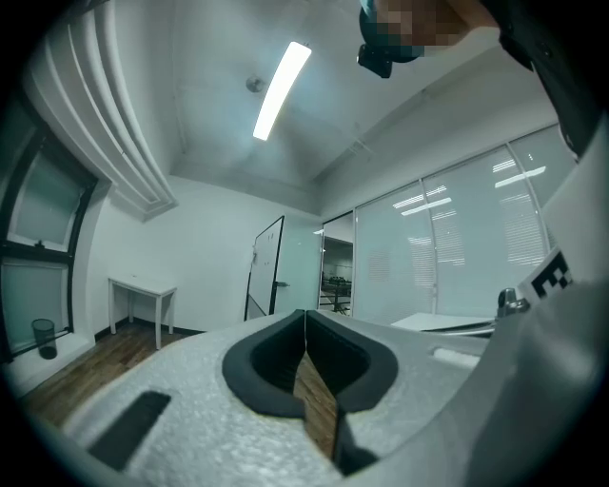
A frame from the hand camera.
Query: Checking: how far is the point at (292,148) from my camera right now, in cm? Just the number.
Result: 241.4
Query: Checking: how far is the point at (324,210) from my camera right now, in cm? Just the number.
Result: 310.2
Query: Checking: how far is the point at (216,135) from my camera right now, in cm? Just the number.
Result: 195.7
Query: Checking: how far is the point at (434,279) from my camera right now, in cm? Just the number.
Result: 114.2
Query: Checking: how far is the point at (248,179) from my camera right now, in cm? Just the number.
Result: 256.1
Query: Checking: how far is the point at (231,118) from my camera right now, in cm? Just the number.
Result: 168.4
